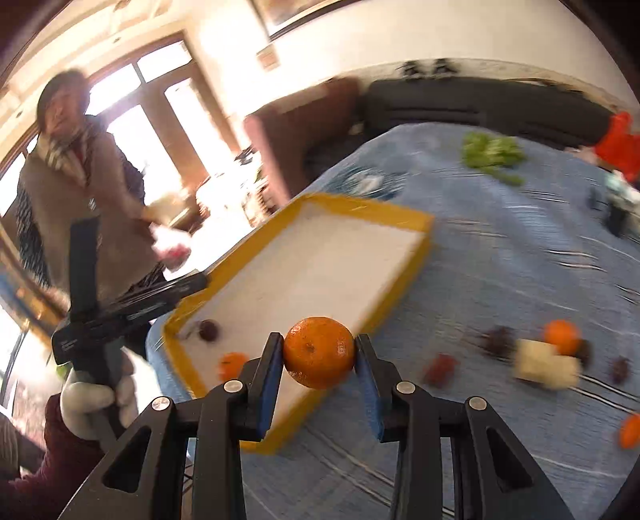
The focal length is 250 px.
Query: please estimate depth for the spot at [356, 110]
(Unit: m)
Result: Close to 1.47m.
Query: Can you measure the spot at [191, 224] to the spot at [356, 110], in m?
Result: Close to 2.40m.
Query: From this vantage point, how far off is the spot at [191, 224], in m?
Result: Around 2.84m.
Query: distance from the spot at [217, 230] to the spot at [387, 97], in m?
Result: Looks like 2.00m.
Query: The spot at [207, 348] and the spot at [217, 230]: which is further from the camera?
Result: Probably the spot at [217, 230].
Query: What depth does the camera see the spot at [375, 166] at, in m?
Result: Somewhere near 0.48m.
Query: From this vantage point, how far off is the spot at [387, 97], in m?
Result: Roughly 1.23m from the viewpoint.
